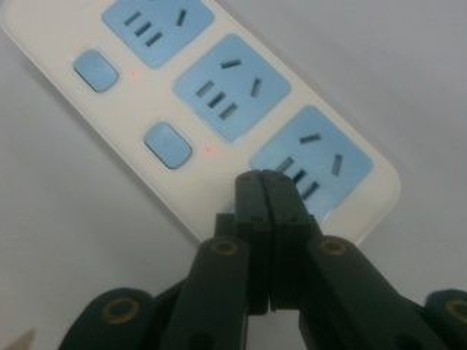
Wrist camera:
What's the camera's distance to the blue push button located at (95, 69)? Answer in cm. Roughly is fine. 12 cm
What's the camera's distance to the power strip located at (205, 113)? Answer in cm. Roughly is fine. 12 cm
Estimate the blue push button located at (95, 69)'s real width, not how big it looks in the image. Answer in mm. 11 mm
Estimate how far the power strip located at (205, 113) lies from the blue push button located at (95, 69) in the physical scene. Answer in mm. 47 mm
